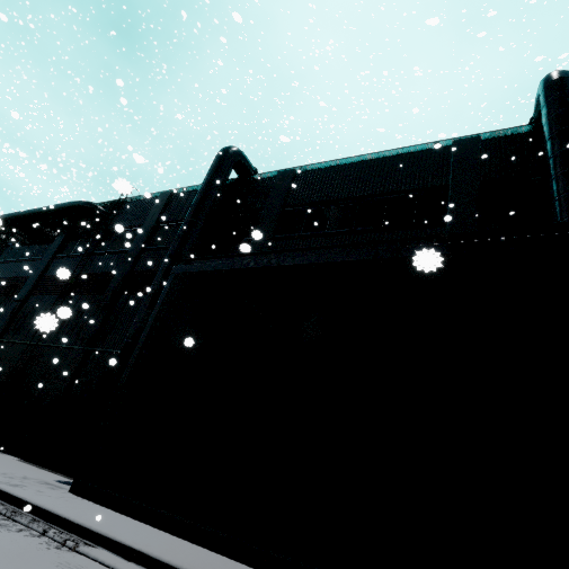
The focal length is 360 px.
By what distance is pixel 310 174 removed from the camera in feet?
56.9

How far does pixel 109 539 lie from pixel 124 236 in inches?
722

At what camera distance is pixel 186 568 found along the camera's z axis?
5298 millimetres

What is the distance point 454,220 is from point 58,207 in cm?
2361

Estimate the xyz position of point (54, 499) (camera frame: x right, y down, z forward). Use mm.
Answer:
(-5186, 4889, 8146)

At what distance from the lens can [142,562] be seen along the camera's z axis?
5.64 meters

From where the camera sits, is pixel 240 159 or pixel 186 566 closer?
pixel 186 566

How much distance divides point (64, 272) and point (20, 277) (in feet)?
80.5

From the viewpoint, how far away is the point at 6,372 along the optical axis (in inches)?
745

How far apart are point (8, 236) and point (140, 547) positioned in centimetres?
3043

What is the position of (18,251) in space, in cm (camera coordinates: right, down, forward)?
(-1884, -227, 2695)

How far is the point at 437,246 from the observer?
3.18 meters

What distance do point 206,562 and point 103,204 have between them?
23744 mm

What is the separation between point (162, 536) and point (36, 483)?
490 centimetres

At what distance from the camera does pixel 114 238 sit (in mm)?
22093

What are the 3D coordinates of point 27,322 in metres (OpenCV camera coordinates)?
(-14.22, 2.17, 20.74)

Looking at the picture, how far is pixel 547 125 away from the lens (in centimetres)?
1093

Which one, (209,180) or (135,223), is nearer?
(209,180)

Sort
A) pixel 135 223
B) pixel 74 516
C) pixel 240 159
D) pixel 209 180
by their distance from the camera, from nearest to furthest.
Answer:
pixel 74 516 → pixel 209 180 → pixel 240 159 → pixel 135 223

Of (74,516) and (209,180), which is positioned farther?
(209,180)

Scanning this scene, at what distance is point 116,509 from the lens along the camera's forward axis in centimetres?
319

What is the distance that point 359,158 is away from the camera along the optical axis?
16230mm

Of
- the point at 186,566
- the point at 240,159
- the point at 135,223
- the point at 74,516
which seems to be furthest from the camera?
the point at 135,223
